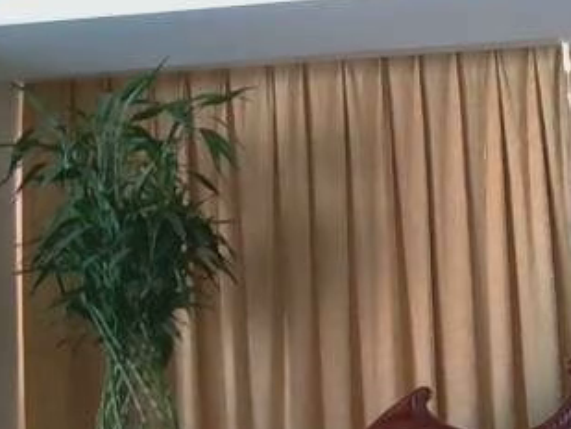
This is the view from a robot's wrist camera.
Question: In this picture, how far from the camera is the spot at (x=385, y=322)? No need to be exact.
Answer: approx. 3.2 m

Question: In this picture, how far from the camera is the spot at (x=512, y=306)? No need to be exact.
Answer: approx. 3.1 m

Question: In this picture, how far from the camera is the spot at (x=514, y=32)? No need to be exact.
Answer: approx. 2.9 m

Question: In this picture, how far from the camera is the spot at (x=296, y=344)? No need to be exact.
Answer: approx. 3.2 m

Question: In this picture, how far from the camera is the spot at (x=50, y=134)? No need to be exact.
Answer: approx. 3.0 m

